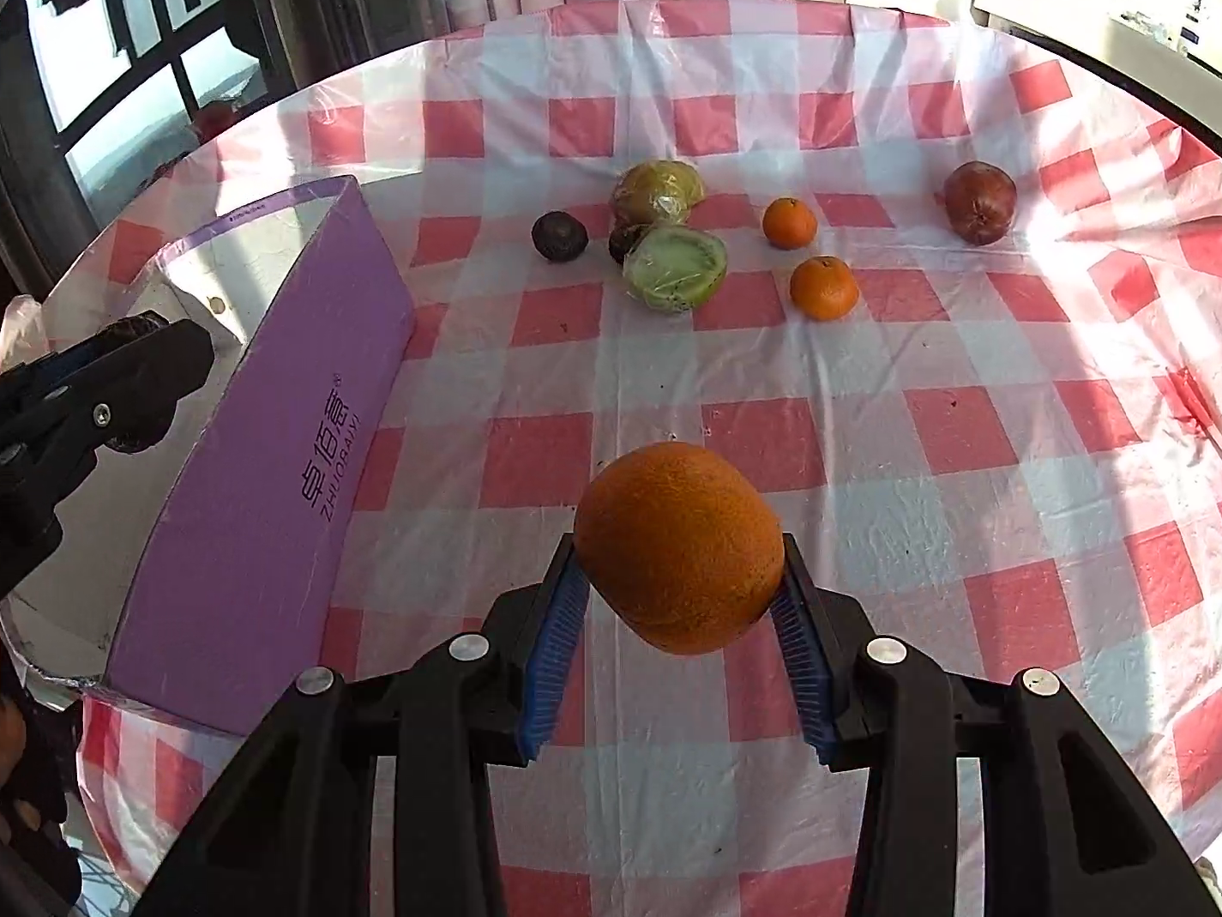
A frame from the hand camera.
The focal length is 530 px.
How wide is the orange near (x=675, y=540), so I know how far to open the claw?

About 1.7 inches, judging by the image.

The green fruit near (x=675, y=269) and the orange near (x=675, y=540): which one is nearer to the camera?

The orange is closest.

